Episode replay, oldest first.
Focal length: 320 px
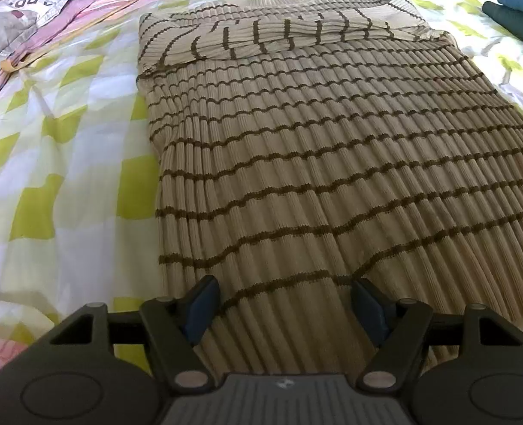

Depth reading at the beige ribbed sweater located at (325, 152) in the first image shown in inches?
around 8.1 inches
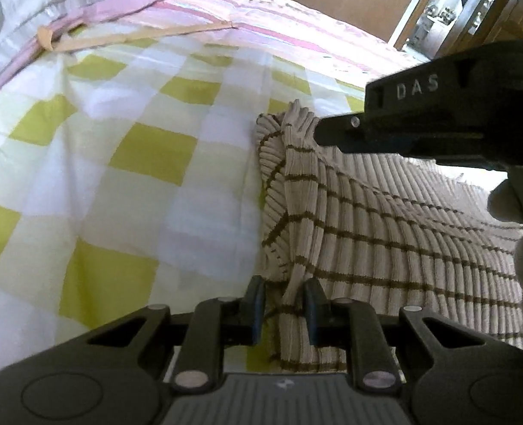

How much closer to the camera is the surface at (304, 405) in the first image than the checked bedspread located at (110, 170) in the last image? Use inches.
5.9 inches
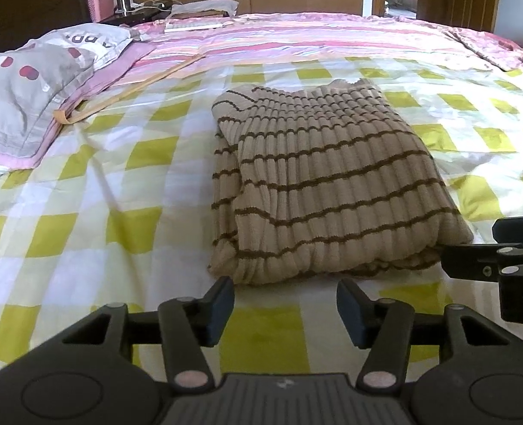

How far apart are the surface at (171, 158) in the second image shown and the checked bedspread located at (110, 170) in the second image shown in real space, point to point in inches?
around 1.8 inches
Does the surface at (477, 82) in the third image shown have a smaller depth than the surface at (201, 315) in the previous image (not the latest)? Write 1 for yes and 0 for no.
0
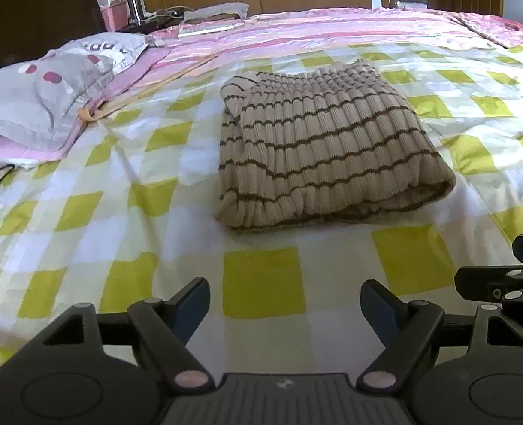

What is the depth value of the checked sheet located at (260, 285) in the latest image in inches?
around 8.5 inches
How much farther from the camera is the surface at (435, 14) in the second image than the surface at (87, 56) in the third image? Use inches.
151.1 inches
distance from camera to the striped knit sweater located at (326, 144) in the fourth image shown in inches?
around 9.8 inches
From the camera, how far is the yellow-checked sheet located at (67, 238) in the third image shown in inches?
around 10.6 inches
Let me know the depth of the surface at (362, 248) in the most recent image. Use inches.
around 8.7 inches
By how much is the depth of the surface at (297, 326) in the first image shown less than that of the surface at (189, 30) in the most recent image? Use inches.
38.0 inches
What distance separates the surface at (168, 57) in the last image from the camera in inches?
around 32.8 inches
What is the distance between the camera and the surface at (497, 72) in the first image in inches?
around 11.3 inches
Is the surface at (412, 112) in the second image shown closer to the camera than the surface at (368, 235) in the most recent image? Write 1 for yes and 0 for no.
1
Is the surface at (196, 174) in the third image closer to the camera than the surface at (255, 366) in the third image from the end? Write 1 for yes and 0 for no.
0
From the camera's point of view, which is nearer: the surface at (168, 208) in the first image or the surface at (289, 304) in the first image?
the surface at (289, 304) in the first image
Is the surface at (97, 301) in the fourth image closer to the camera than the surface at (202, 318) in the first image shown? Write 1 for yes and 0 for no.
0
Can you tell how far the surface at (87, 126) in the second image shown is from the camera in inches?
around 8.7 inches
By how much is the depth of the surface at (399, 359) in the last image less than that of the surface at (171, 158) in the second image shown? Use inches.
6.4 inches
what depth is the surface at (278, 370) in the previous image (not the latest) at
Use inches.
around 7.0 inches
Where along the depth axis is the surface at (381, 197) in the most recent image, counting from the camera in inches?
around 8.5 inches
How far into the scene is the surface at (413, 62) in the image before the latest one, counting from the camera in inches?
around 22.8 inches
